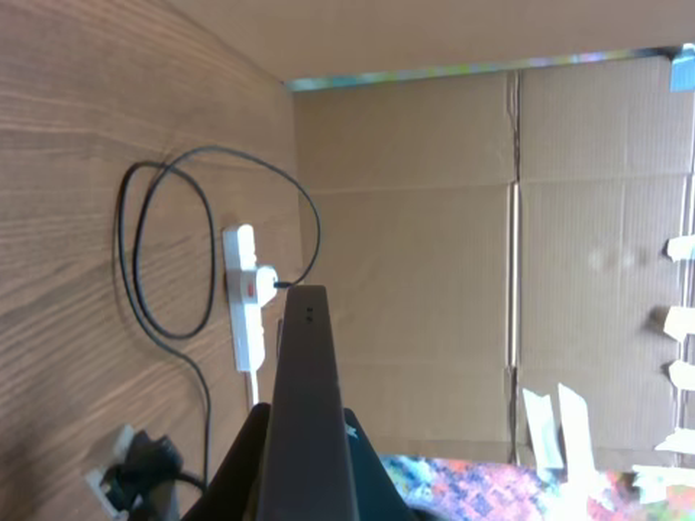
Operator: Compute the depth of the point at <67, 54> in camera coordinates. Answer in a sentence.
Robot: The z-distance from the camera to the point at <67, 54> is 0.349 m.
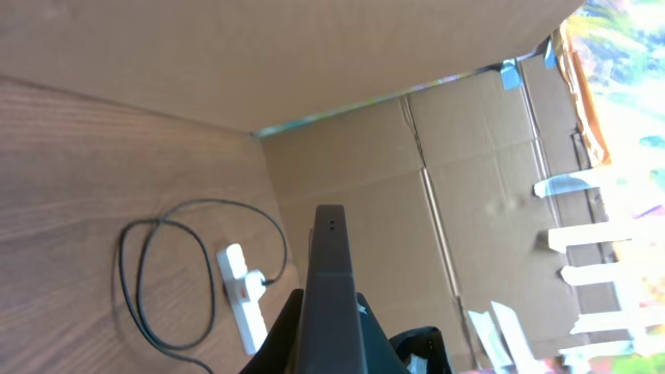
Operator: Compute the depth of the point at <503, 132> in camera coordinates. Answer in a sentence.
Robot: The z-distance from the camera to the point at <503, 132> is 0.901 m.
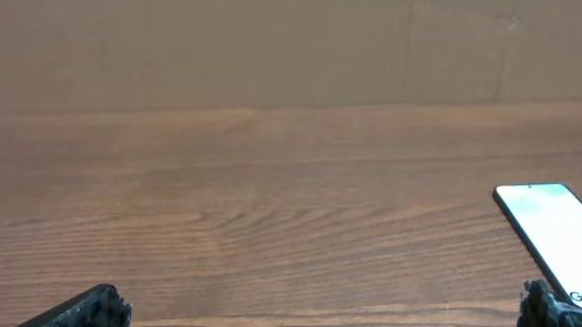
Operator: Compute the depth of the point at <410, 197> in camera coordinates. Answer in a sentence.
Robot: The z-distance from the camera to the point at <410, 197> is 0.413 m.
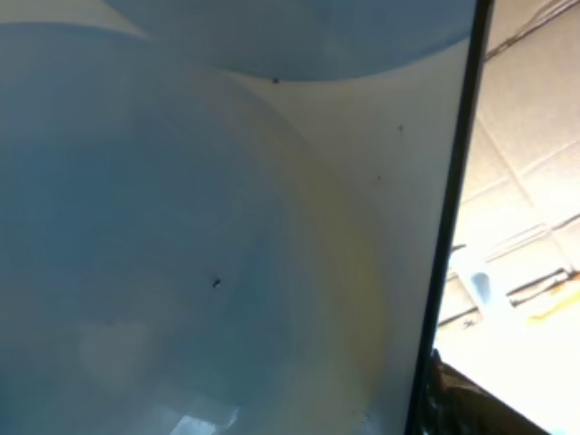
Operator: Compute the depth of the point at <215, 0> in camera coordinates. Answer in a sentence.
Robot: The z-distance from the camera to the point at <215, 0> is 0.065 m.
